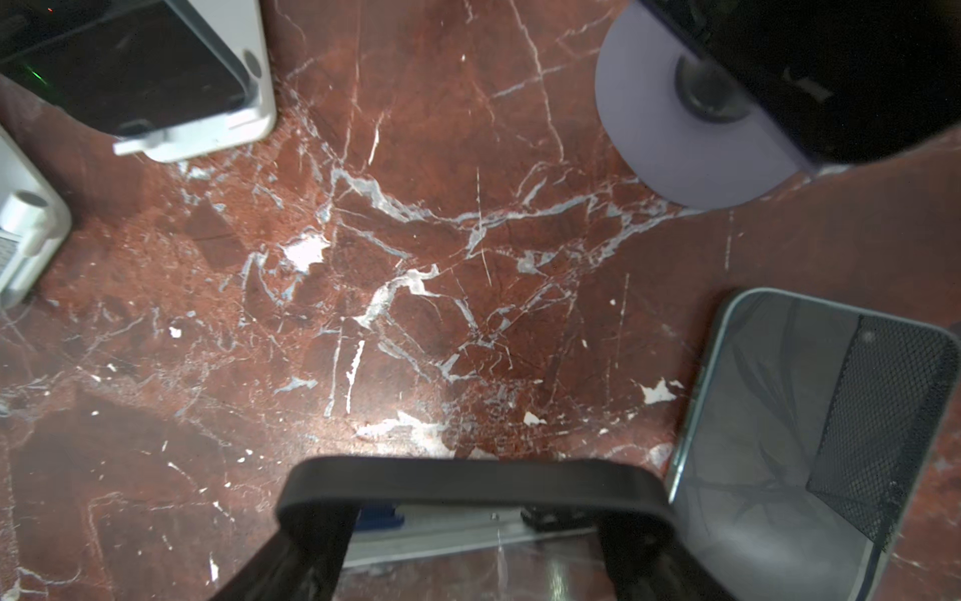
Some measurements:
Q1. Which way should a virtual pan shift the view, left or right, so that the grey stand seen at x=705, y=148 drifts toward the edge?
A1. left

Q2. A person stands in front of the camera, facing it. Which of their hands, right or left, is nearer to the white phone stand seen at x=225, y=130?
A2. right

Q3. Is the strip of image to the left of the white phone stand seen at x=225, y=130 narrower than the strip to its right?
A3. yes

